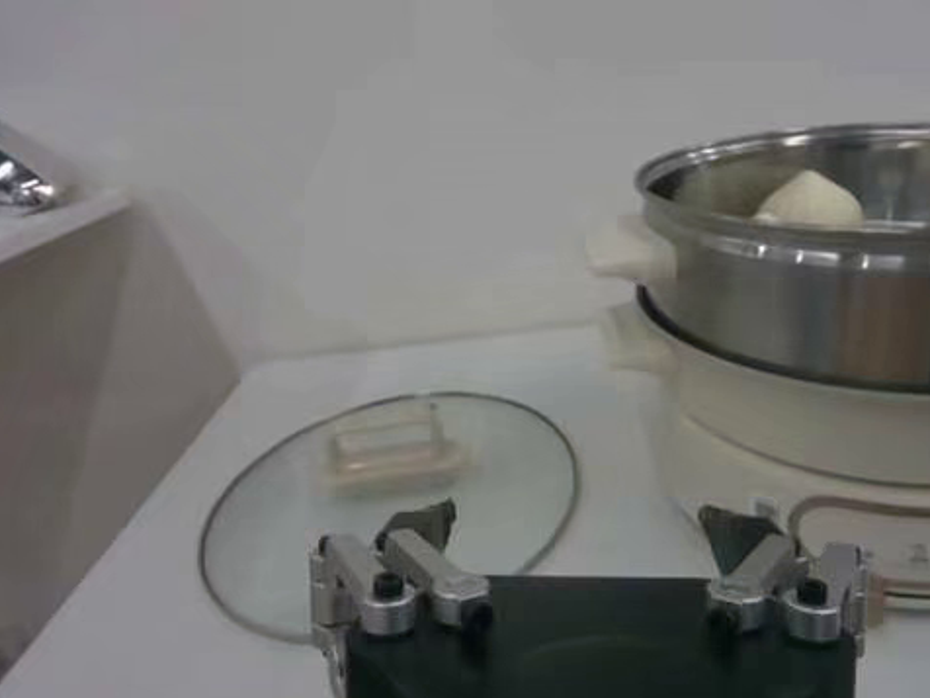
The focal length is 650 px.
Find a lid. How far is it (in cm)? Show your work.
Position in the image: (419, 448)
Edge pixels: (199, 566), (569, 448)
Size in pixels = sqrt((569 - 199)^2 + (566 - 448)^2) = 388 px
Actual size ≈ 27.8 cm
Depth = focal length * actual size / size in pixels = 650 * 27.8 / 388 = 46.6 cm
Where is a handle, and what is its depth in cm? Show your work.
Position in the image: (630, 255)
Edge pixels: (587, 250), (675, 250)
Size in pixels = 675 - 587 = 88 px
Actual size ≈ 5.0 cm
Depth = focal length * actual size / size in pixels = 650 * 5.0 / 88 = 36.9 cm
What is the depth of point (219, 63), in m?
0.595
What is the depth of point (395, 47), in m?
0.599
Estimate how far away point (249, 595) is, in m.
0.410
